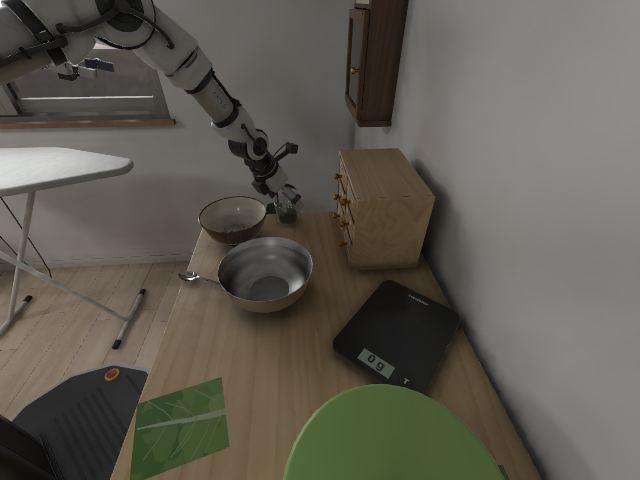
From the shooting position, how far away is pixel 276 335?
584 millimetres

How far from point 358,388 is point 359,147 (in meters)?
1.300

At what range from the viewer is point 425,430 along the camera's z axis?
1.076 feet

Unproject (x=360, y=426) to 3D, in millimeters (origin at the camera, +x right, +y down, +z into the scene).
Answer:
(44, 202, 331)

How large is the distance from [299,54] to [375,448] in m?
1.469

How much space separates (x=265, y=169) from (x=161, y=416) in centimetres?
50.8

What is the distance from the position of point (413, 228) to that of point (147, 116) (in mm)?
1409

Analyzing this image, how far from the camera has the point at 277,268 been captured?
0.707 meters

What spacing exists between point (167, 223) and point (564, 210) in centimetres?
189.3

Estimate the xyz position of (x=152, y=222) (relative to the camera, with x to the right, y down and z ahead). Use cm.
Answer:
(-99.3, -10.4, 181.2)

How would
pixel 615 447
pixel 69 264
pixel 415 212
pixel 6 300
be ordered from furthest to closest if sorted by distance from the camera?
pixel 69 264, pixel 6 300, pixel 415 212, pixel 615 447

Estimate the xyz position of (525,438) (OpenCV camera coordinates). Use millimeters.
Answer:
(304, 293, 452)

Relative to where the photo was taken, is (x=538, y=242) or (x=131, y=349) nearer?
(x=538, y=242)

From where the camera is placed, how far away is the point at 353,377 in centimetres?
52.0

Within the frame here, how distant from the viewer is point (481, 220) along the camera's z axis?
0.533 m

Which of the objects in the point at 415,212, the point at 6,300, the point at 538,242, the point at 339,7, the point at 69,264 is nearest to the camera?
the point at 538,242

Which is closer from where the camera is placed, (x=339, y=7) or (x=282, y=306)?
(x=282, y=306)

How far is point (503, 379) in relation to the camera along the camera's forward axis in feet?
1.624

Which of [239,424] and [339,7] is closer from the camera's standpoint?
[239,424]

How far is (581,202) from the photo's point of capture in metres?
0.344

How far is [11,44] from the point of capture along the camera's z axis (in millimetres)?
342

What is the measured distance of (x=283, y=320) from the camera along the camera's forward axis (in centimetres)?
61.1

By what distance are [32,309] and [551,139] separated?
7.699ft
